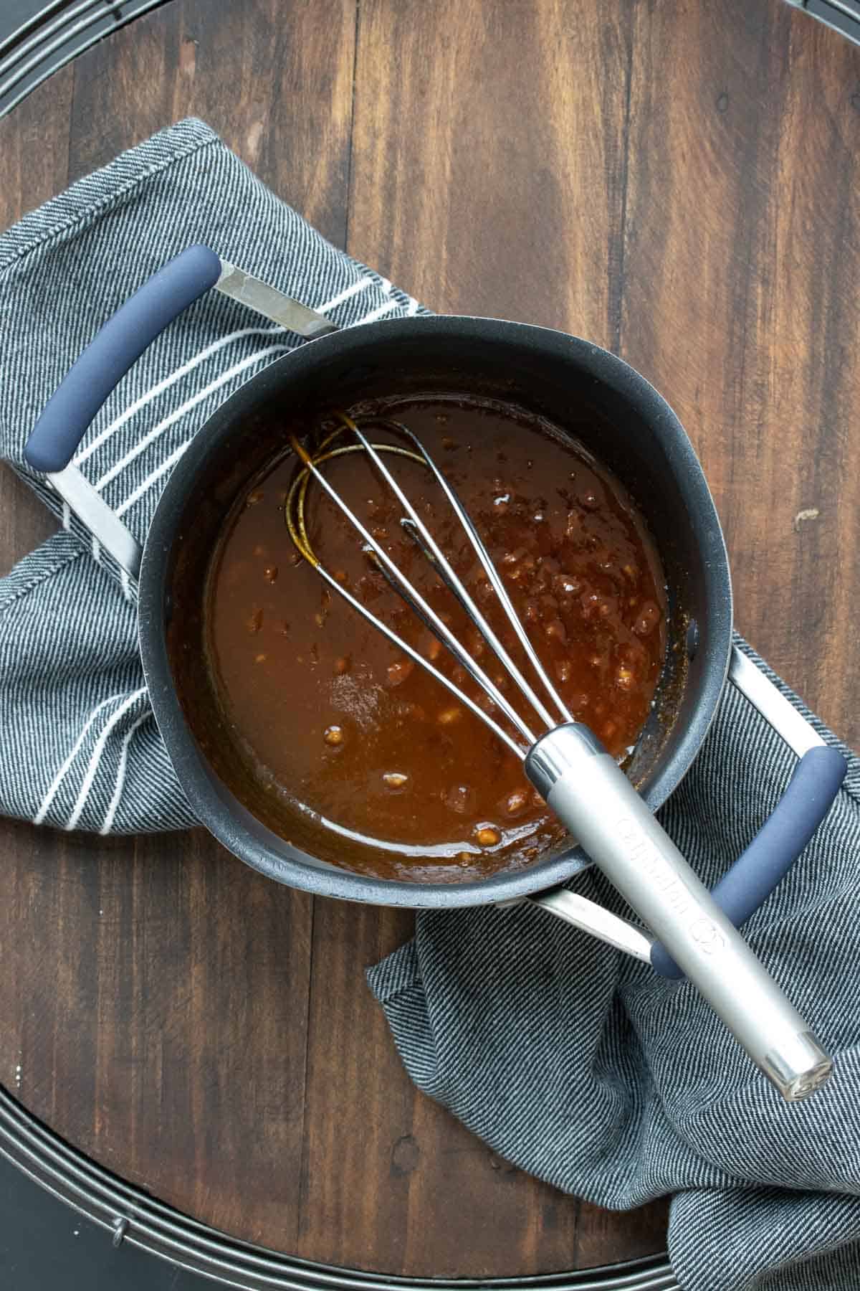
The span of the brown sauce seen at (x=382, y=701) from edge to edge is 6.8 in.
The pot rim seen at (x=169, y=703) is roughly 7.7 in across.
Going straight from the brown sauce seen at (x=382, y=701) to the blue silicone handle grip seen at (x=117, y=354) covers 6.1 in.
From where the picture was taken, the pot rim seen at (x=169, y=703) is about 23.3 in away.
At full length, the black saucepan seen at (x=419, y=369) measures close to 11.5 in.
